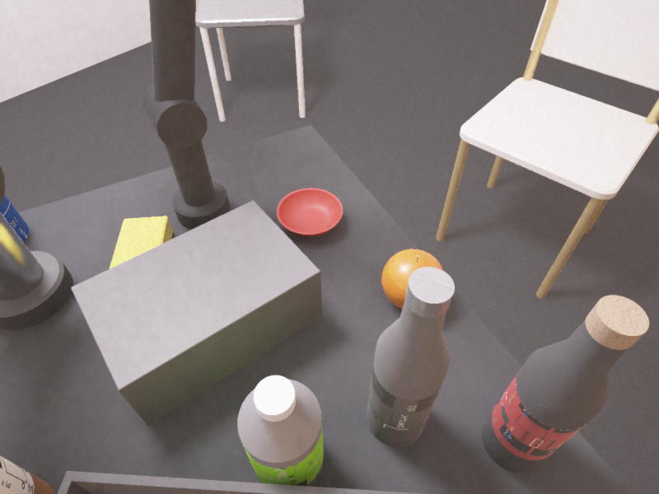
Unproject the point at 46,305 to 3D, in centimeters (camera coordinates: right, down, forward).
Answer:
(-33.6, 6.9, 53.7)

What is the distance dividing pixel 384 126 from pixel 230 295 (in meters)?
1.788

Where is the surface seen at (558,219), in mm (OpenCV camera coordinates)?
(858, -104, 1701)

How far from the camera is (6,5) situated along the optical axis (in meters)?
2.089

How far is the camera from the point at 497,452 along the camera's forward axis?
0.428 meters

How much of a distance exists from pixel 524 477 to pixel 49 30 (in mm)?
2760

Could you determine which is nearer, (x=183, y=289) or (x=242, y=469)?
(x=242, y=469)

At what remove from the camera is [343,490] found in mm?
358

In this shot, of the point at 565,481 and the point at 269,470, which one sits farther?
the point at 565,481

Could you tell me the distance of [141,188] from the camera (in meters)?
0.710

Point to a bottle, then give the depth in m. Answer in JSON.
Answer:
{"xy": [561, 387], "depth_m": 0.325}

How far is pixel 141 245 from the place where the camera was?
1.905ft

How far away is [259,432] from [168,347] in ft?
0.455

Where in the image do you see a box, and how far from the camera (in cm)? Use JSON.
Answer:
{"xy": [198, 308], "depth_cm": 45.6}

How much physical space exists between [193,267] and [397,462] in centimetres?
29.0

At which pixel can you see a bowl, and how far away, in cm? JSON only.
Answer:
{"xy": [310, 212], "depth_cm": 66.8}

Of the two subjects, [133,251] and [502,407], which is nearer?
[502,407]

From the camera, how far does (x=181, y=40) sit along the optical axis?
474 mm

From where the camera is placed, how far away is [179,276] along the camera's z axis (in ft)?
1.586

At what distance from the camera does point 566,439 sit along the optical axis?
36.8 centimetres
